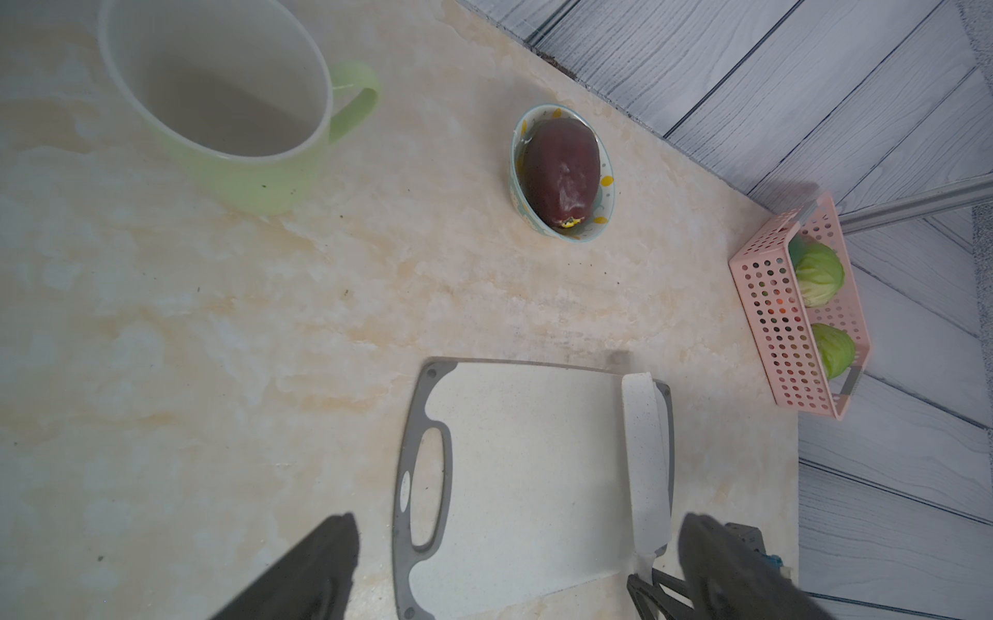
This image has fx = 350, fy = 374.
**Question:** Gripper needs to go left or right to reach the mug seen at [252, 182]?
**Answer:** left

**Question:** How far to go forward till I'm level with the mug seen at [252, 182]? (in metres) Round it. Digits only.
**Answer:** 0.13

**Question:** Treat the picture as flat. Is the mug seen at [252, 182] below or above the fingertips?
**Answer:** above

